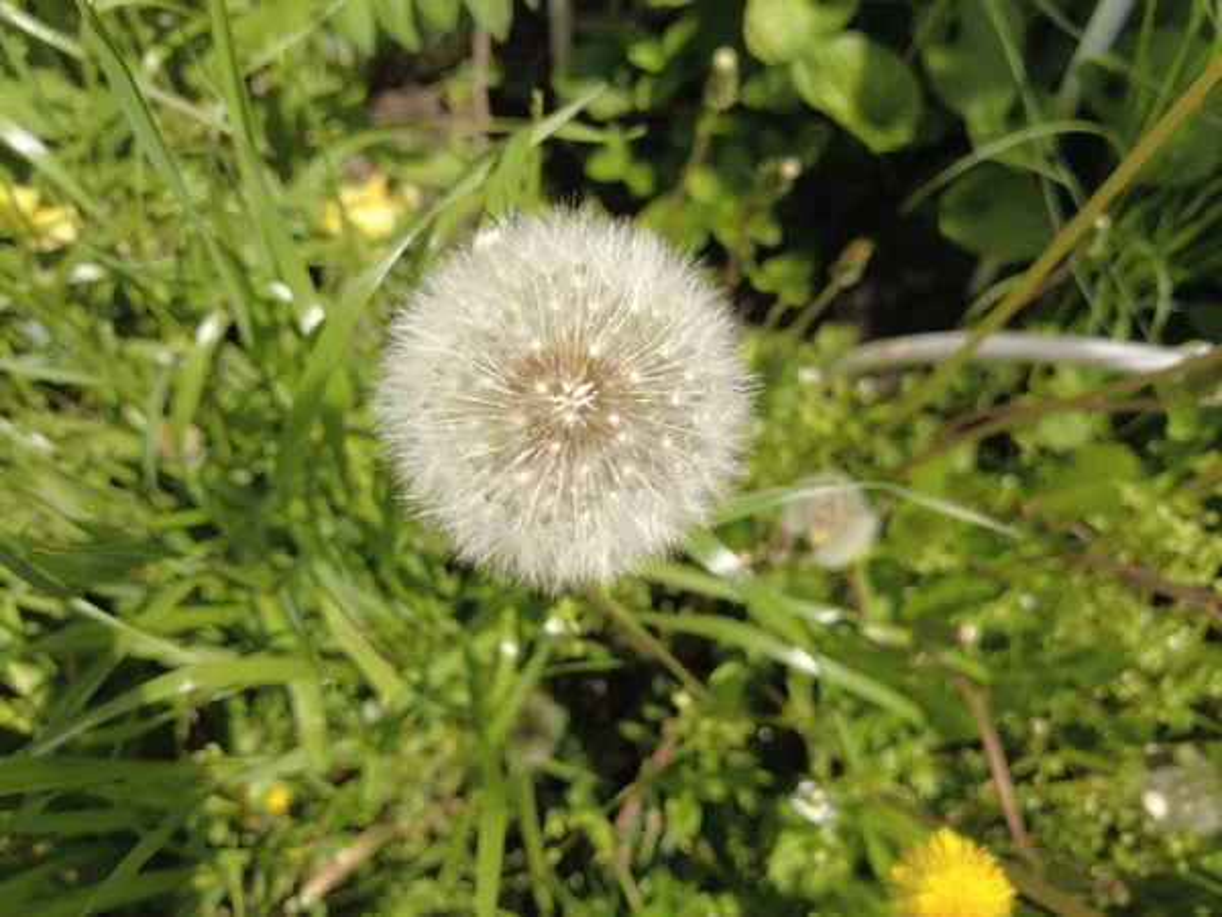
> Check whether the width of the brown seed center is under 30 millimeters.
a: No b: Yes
b: Yes
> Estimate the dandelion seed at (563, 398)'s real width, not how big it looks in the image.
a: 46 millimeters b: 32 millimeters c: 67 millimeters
a: 46 millimeters
